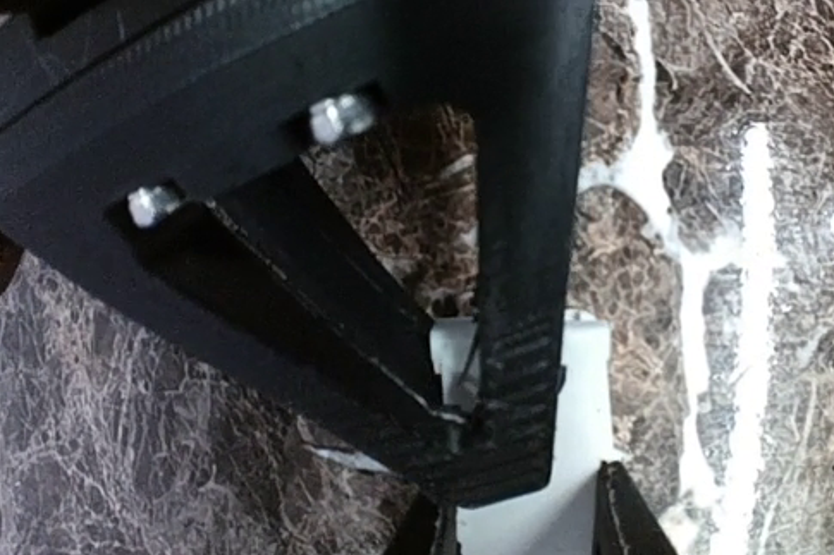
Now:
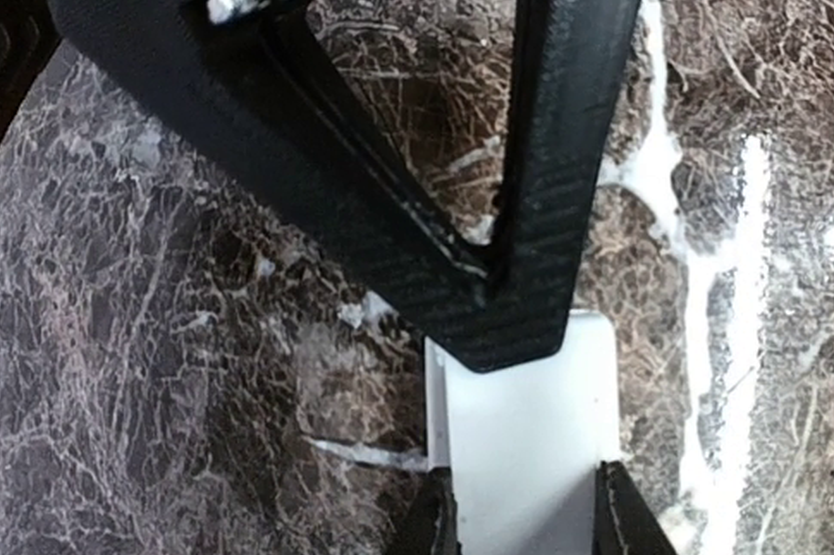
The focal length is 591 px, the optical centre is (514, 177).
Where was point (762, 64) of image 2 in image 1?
[752, 59]
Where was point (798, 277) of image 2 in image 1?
[794, 272]
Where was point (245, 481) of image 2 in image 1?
[249, 492]
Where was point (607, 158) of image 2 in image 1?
[598, 159]
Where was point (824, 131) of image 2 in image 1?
[817, 124]
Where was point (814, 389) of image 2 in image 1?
[813, 384]
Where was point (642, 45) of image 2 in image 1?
[629, 44]
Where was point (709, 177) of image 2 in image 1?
[701, 175]
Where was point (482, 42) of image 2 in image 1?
hidden
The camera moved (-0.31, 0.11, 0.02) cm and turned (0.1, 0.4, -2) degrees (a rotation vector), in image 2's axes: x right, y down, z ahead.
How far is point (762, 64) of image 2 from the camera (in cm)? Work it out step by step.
In image 1: (752, 59)
Lens distortion: too large to triangulate
Estimated depth: about 14.1 cm
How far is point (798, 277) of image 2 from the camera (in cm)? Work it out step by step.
In image 1: (794, 272)
Lens distortion: too large to triangulate
Estimated depth: about 12.6 cm
